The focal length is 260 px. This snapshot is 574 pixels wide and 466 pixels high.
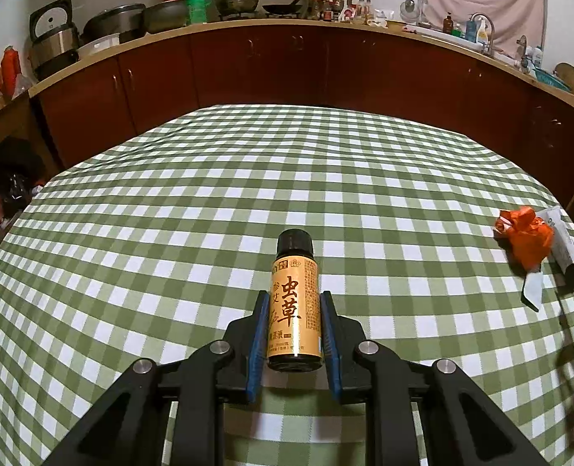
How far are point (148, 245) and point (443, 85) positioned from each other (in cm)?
173.8

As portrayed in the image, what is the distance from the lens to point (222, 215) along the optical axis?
0.656 feet

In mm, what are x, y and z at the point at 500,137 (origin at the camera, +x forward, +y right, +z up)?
(1111, 1332, 611)

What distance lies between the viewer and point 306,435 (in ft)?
0.31

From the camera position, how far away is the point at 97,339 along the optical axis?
12.5cm

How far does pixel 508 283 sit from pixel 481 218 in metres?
0.07

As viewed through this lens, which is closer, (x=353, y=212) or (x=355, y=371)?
(x=355, y=371)

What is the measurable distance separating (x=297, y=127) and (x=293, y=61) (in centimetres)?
137.5

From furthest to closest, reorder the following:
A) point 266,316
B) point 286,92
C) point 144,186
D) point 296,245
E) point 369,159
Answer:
point 286,92 > point 369,159 > point 144,186 > point 296,245 > point 266,316

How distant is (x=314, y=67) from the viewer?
153.5 cm

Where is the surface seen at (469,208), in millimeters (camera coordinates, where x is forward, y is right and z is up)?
(200, 174, 24)

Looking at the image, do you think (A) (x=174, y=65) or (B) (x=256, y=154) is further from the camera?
(A) (x=174, y=65)

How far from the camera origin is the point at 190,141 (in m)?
0.33

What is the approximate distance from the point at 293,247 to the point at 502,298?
15.9 cm

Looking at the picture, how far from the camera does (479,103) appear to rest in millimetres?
1083

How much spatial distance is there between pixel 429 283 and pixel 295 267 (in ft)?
0.32

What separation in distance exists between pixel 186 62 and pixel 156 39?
0.19 m

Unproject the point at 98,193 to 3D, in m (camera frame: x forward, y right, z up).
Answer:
(0.236, -0.219, 0.046)

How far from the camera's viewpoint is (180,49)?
2.748 ft

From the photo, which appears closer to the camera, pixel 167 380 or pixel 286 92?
pixel 167 380

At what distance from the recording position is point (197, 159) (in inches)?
10.44

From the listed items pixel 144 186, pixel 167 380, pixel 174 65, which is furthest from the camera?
pixel 174 65

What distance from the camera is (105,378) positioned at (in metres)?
0.11
